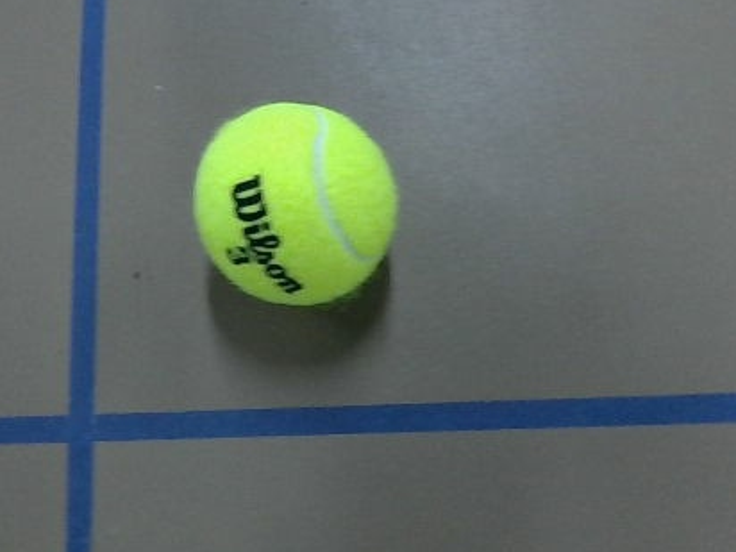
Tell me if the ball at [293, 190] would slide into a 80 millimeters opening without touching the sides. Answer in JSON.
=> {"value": true}
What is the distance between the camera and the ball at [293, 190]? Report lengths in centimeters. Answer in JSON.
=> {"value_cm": 25.7}
